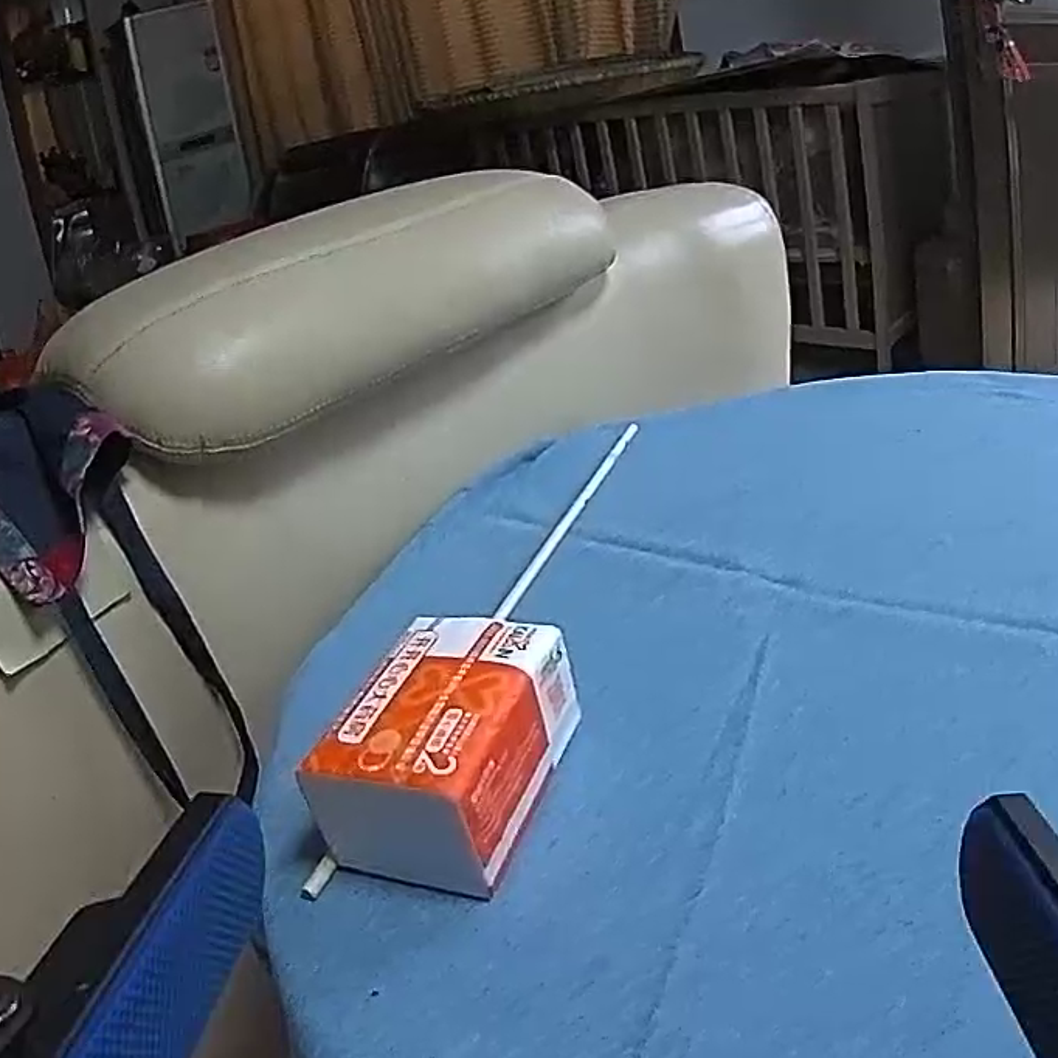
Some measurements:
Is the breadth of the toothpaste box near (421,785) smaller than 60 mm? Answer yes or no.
no
